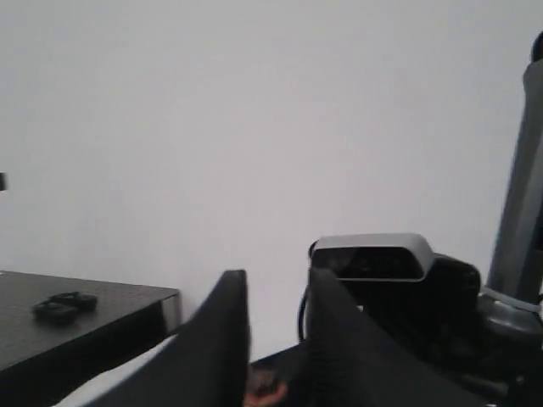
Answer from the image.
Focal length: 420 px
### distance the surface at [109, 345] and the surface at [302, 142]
47.7cm

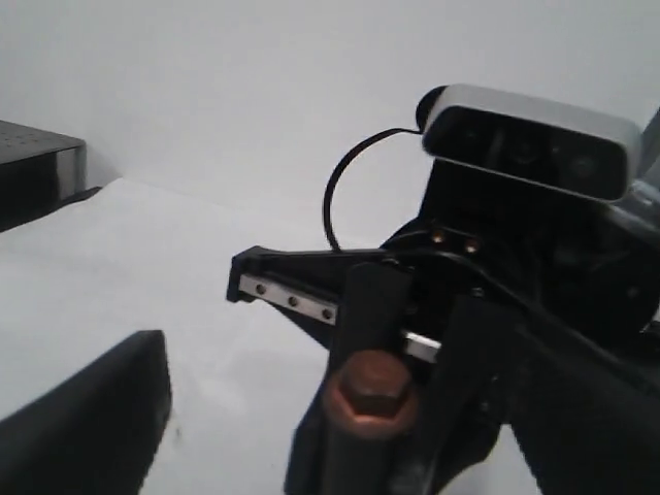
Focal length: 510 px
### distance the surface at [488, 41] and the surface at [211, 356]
47.4cm

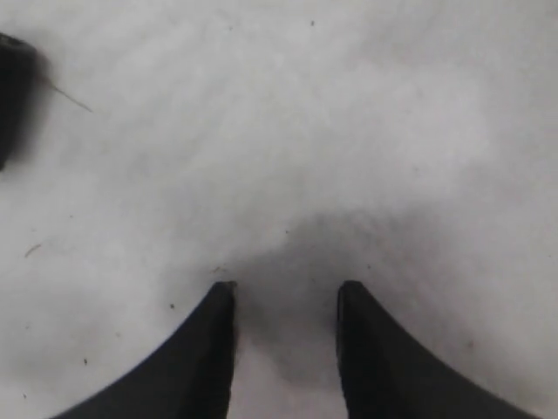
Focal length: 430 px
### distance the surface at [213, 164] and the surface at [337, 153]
3.5cm

